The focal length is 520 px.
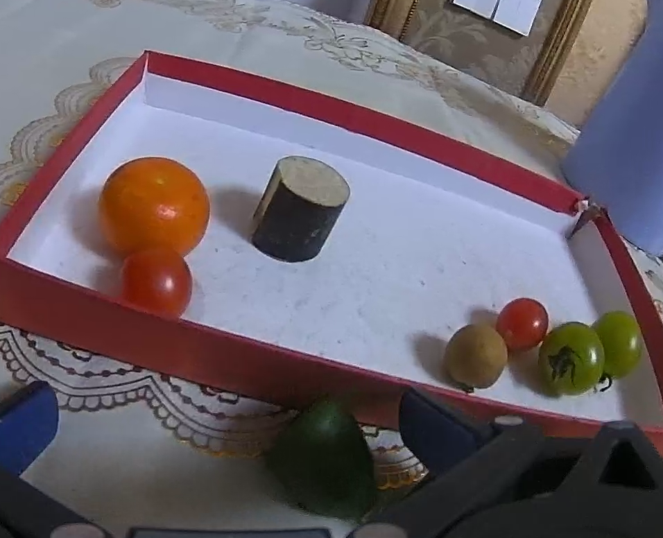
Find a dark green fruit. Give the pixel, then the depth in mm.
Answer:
[324,460], 138 mm

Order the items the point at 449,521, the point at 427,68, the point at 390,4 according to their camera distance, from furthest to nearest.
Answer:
the point at 390,4 → the point at 427,68 → the point at 449,521

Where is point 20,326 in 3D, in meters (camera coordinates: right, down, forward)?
(-0.102, 0.020, 0.148)

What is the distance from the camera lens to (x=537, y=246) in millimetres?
319

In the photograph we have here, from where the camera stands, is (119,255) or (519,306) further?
(519,306)

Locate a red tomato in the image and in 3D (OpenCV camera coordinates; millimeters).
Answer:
[156, 281], at (-56, 4, 160)

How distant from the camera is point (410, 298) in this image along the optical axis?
0.24m

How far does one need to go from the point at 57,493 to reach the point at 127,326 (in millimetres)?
54

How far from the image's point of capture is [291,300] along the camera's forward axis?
0.21m

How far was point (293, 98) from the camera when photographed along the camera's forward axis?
0.29 m

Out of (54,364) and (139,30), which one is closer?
(54,364)

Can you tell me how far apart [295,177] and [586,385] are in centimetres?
16.1

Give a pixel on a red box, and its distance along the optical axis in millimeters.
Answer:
(175, 360), 153 millimeters

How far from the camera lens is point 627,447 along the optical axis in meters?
0.08

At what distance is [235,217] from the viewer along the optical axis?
0.757 feet

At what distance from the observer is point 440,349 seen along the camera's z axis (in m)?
0.22

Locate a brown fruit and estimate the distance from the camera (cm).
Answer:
[475,356], 19.6 cm

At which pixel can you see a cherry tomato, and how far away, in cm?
(522, 323), 22.6 cm

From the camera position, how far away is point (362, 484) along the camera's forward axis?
140 millimetres

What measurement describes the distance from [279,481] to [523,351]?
14.5 cm

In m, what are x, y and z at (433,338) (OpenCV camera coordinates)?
(0.045, 0.030, 0.223)

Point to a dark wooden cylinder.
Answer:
(300, 218)

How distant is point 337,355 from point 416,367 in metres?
0.04
